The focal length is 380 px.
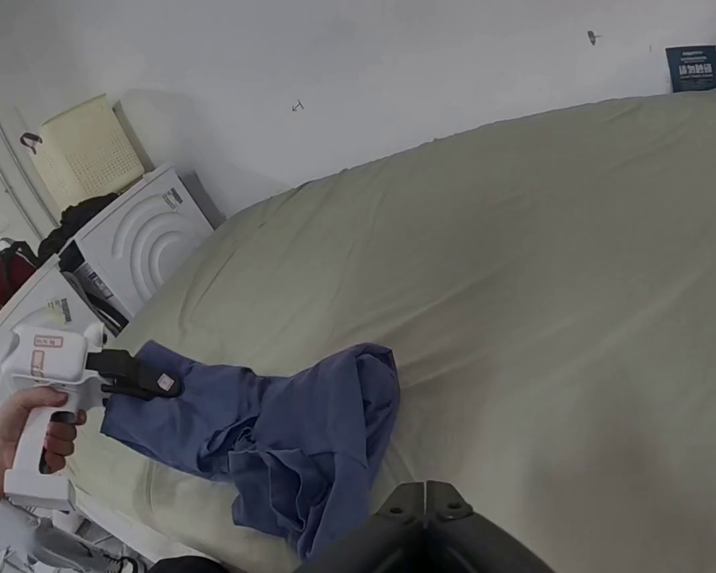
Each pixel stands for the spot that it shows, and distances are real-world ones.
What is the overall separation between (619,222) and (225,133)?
1479mm

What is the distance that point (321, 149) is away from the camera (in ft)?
4.474

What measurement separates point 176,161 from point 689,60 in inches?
79.40

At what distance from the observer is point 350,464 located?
0.918 ft

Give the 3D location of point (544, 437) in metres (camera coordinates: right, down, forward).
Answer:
(0.143, 0.116, 0.254)

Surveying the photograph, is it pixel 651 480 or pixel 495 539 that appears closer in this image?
pixel 495 539

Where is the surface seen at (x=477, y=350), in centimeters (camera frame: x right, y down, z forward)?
(11.7, 6.2, 35.8)

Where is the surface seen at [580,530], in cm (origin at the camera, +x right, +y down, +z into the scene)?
(14.3, 16.1, 18.6)

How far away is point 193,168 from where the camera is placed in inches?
63.74

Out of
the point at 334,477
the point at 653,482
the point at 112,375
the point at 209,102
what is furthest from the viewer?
the point at 209,102

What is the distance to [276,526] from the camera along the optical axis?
286 mm

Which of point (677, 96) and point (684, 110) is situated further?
point (677, 96)

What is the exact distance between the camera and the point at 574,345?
0.302m

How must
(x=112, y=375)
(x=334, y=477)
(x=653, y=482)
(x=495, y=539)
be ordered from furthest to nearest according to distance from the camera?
(x=112, y=375), (x=334, y=477), (x=653, y=482), (x=495, y=539)

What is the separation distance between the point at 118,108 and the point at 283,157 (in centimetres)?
97.2

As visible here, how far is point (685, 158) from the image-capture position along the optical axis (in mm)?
437

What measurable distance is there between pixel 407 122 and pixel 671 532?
1260mm

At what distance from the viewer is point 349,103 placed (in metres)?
1.218

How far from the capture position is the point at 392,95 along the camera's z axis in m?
1.151

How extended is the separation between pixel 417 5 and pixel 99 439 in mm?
1363

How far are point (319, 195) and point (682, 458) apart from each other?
1.053m

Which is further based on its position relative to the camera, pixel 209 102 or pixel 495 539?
pixel 209 102

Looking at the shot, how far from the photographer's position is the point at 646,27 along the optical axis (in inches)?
28.16
